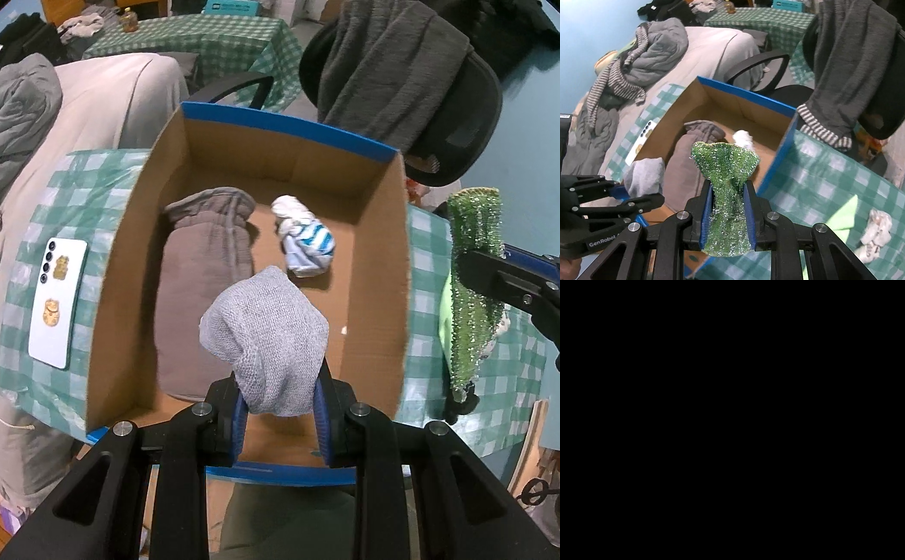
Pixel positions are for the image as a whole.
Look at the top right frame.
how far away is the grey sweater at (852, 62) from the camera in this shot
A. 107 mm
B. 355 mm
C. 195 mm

B.

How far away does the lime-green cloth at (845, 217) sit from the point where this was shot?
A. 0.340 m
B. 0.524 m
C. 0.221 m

C.

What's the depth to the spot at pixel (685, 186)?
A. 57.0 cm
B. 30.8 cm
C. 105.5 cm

B.

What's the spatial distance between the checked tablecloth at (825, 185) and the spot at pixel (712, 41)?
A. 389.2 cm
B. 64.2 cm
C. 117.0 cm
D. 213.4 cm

C.

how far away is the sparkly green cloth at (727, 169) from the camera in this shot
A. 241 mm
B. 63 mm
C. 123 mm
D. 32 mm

C.

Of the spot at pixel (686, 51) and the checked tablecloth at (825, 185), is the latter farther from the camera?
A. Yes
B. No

B.

